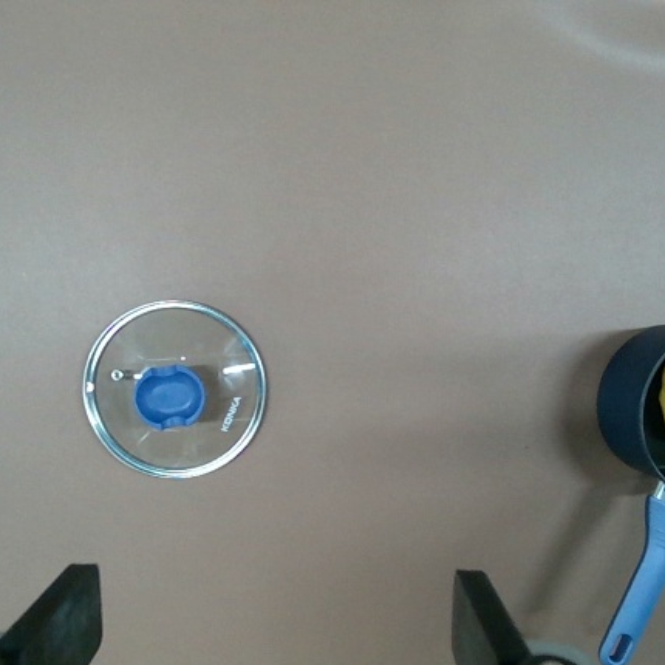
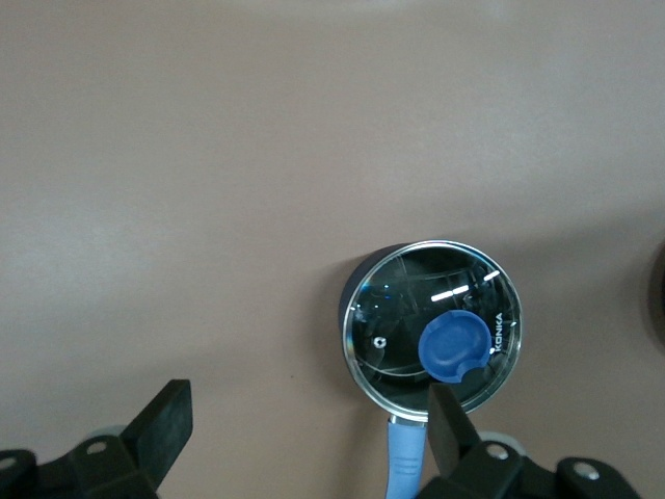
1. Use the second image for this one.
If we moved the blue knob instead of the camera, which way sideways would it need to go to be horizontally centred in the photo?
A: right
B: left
B
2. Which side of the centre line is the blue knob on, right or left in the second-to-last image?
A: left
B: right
A
